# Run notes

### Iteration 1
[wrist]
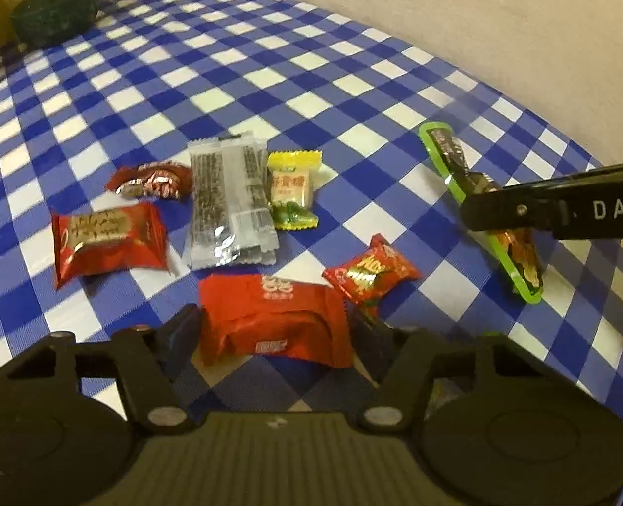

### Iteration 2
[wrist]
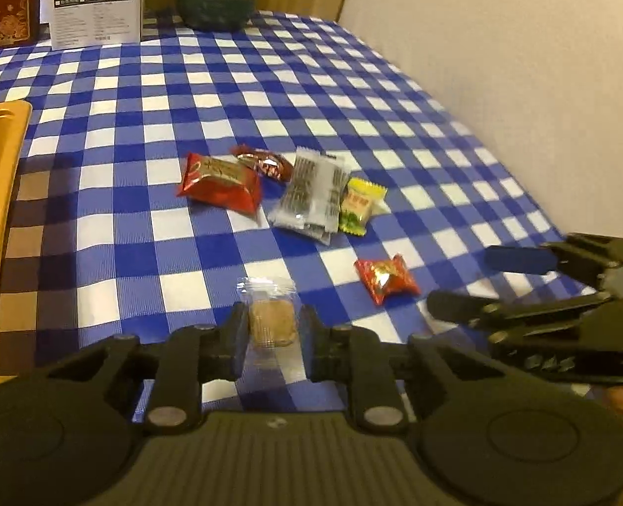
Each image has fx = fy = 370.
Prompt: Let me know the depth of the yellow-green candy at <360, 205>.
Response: 281 millimeters

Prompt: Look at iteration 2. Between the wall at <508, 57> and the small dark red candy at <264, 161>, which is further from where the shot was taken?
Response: the wall

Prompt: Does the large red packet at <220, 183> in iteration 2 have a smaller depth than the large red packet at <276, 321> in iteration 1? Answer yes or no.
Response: no

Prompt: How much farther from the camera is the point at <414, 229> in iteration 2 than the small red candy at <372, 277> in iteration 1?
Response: 133 millimeters

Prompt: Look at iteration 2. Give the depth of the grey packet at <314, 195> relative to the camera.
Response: 265 millimeters

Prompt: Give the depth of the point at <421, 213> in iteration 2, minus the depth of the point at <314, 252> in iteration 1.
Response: 125 millimeters

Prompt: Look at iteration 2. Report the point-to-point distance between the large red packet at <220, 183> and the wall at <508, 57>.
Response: 407 millimeters

